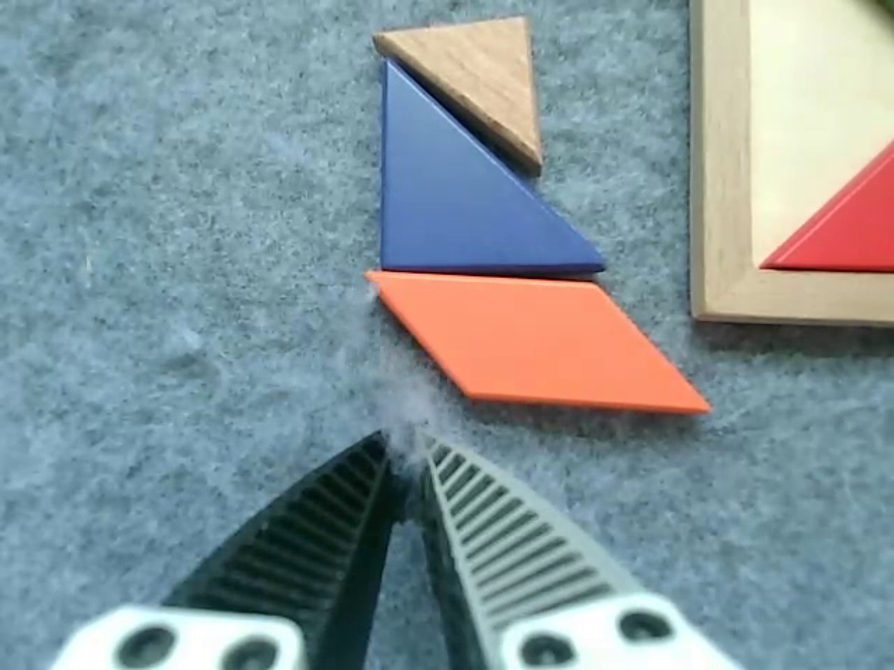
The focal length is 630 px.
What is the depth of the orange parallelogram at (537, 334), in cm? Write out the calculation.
Physical span ≈ 2.5 cm
Opposite edges: (533, 402), (542, 279)
Span in pixels = sqrt((542 - 533)^2 + (402 - 279)^2) = 123 px
Depth = focal length * physical span / span in pixels = 630 * 2.5 / 123 = 12.8 cm
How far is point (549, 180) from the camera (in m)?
0.139
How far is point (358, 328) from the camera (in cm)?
13.7
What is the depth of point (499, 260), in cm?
12.9
